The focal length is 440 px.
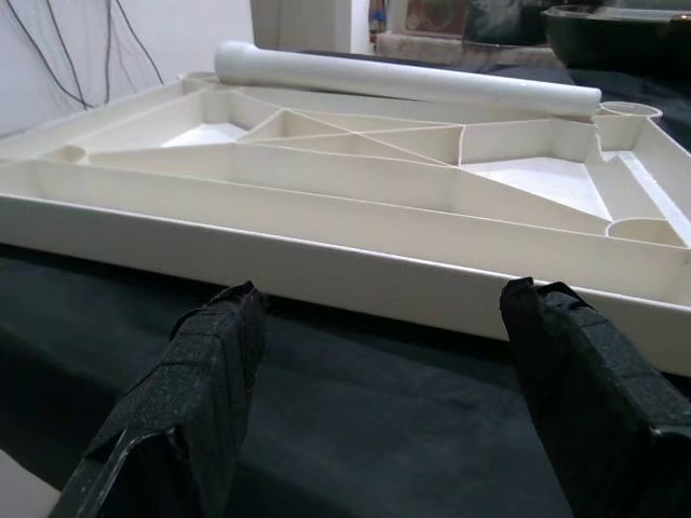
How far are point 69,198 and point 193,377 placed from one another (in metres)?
0.205

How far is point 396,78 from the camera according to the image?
13.90 inches

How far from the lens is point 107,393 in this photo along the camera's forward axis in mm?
160

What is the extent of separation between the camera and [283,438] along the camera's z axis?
139mm

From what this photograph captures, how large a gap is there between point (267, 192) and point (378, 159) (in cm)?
8.2

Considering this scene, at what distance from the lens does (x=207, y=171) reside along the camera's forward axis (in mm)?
258

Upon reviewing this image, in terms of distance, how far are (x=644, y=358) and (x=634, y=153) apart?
12.06 inches

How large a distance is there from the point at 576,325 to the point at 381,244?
0.380 ft

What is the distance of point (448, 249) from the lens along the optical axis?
0.179 m

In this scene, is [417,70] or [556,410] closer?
[556,410]

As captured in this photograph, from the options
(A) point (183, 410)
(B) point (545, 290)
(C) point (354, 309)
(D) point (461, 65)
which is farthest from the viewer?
(D) point (461, 65)

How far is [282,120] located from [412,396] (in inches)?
9.65

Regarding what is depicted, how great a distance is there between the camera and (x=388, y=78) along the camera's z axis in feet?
1.168

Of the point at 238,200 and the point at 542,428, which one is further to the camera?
the point at 238,200

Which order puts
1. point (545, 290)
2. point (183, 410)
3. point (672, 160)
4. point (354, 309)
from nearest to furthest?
point (183, 410) < point (545, 290) < point (354, 309) < point (672, 160)

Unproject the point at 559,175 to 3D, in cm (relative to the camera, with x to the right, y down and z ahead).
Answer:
(15.0, -5.4, 30.3)

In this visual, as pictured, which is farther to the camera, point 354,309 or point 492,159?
point 492,159

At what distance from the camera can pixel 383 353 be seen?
0.165 meters

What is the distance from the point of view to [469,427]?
0.470 feet

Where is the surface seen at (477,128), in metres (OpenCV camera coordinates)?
(0.092, -0.086, 0.301)

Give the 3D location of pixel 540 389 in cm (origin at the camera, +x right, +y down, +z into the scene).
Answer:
(3.7, 2.6, 8.3)

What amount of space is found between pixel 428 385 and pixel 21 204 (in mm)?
190

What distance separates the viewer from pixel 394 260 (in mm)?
155
